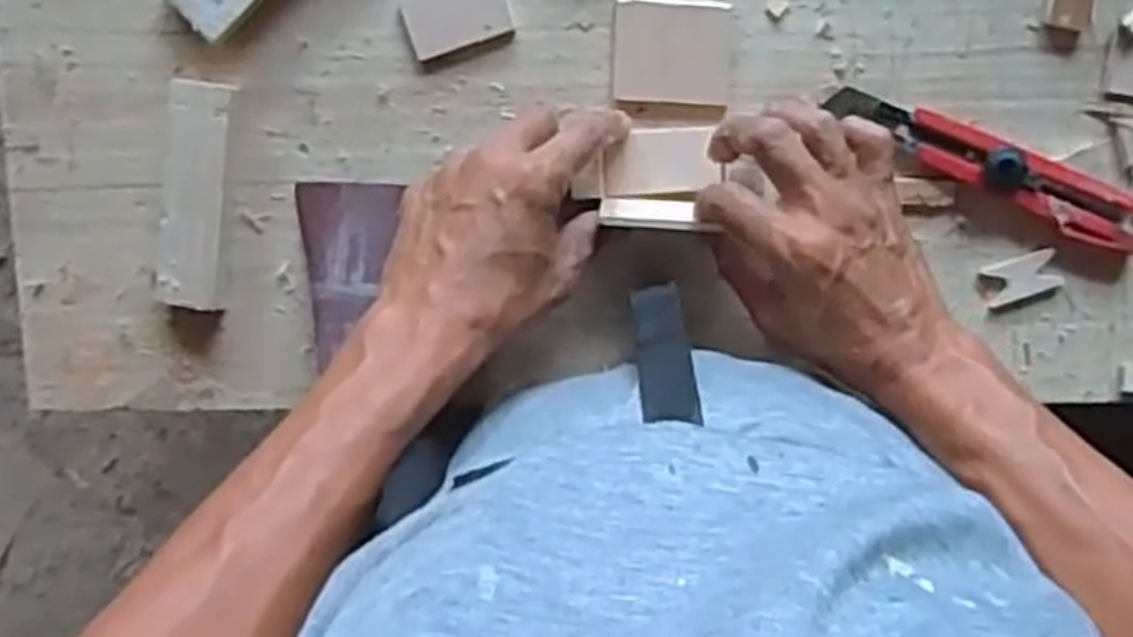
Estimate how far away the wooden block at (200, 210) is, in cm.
54.5
